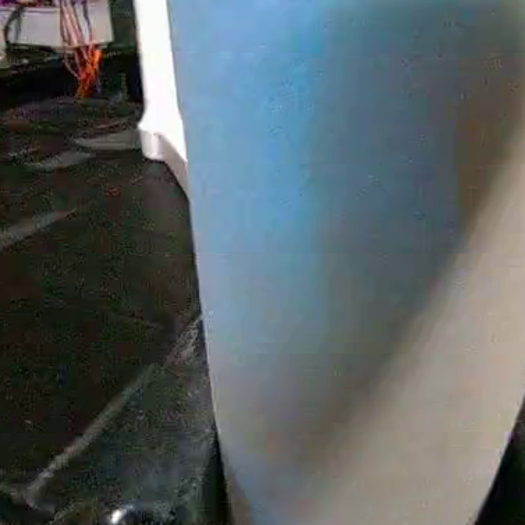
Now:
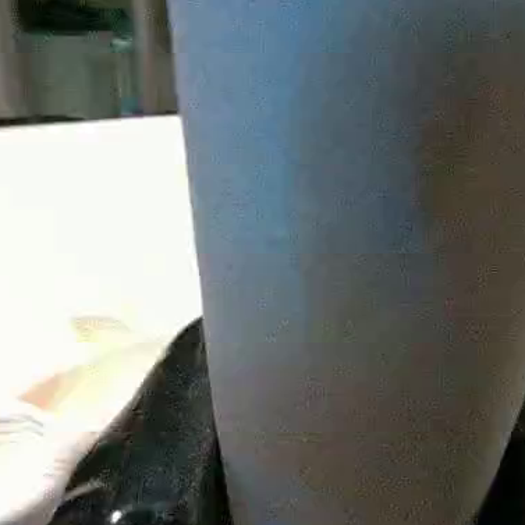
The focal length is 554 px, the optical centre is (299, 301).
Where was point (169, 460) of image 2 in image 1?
on the gripper
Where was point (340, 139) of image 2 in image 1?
moved
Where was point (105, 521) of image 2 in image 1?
on the gripper
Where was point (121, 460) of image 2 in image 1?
on the gripper
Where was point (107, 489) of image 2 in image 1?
on the gripper
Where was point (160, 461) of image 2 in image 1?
on the gripper
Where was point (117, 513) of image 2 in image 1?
on the gripper
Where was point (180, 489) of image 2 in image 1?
on the gripper
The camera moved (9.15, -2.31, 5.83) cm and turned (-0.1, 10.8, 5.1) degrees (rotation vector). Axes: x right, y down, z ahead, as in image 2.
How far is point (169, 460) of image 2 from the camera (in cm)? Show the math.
Match in image 1: it moves with the camera, so can't triangulate
Depth ≈ 6.1 cm
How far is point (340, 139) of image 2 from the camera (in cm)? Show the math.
Match in image 1: it moved, so can't triangulate
Depth ≈ 4.2 cm
